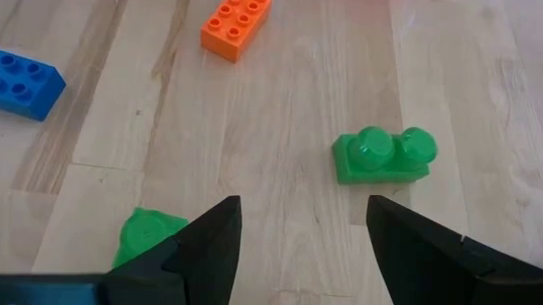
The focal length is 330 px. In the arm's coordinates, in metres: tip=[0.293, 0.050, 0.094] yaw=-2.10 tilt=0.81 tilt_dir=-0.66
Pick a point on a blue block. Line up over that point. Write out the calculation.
Blue block: at (14, 84)
Going straight down, the gripper lands at: (267, 252)
Error right in the image ~ -0.159 m
Error up in the image ~ 0.089 m
Image right, in the arm's axes = (cos(yaw), sin(yaw)) = (cos(-2.10), sin(-2.10)) = (-0.505, -0.863)
Image up, in the arm's axes = (-sin(yaw), cos(yaw)) = (0.863, -0.505)
Move = error right * image right + error up * image up = -0.159 * (-0.505, -0.863) + 0.089 * (0.863, -0.505) = (0.157, 0.092) m
New position = tip + move = (0.293, 0.050) + (0.157, 0.092) = (0.450, 0.142) m
Distance to move = sqrt(0.157**2 + 0.092**2) = 0.182 m
Lined up to begin with (within 0.02 m)? 0.182 >= 0.02, so no
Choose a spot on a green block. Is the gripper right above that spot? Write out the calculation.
Green block: at (379, 157)
Going straight down, the gripper lands at: (267, 252)
Error right in the image ~ 0.066 m
Error up in the image ~ 0.055 m
Image right, in the arm's axes = (cos(yaw), sin(yaw)) = (cos(-2.10), sin(-2.10)) = (-0.505, -0.863)
Image up, in the arm's axes = (-sin(yaw), cos(yaw)) = (0.863, -0.505)
Move = error right * image right + error up * image up = 0.066 * (-0.505, -0.863) + 0.055 * (0.863, -0.505) = (0.014, -0.085) m
New position = tip + move = (0.293, 0.050) + (0.014, -0.085) = (0.307, -0.035) m
Distance to move = sqrt(0.014**2 + (-0.085)**2) = 0.086 m
Lined up (within 0.02 m)? 0.086 >= 0.02, so no
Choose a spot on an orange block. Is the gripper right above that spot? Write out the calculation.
Orange block: at (229, 29)
Going straight down, the gripper lands at: (267, 252)
Error right in the image ~ -0.033 m
Error up in the image ~ 0.156 m
Image right, in the arm's axes = (cos(yaw), sin(yaw)) = (cos(-2.10), sin(-2.10)) = (-0.505, -0.863)
Image up, in the arm's axes = (-sin(yaw), cos(yaw)) = (0.863, -0.505)
Move = error right * image right + error up * image up = -0.033 * (-0.505, -0.863) + 0.156 * (0.863, -0.505) = (0.151, -0.050) m
New position = tip + move = (0.293, 0.050) + (0.151, -0.050) = (0.444, 0.000) m
Distance to move = sqrt(0.151**2 + (-0.050)**2) = 0.159 m
Lined up (within 0.02 m)? 0.159 >= 0.02, so no
